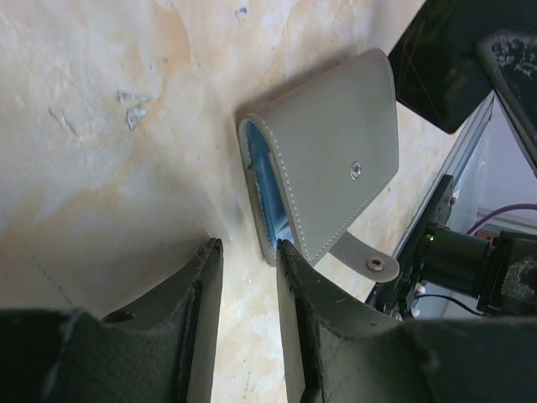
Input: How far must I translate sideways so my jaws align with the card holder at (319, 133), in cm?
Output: 3.0 centimeters right, more or less.
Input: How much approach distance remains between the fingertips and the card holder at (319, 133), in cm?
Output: Something like 3.9 centimeters.
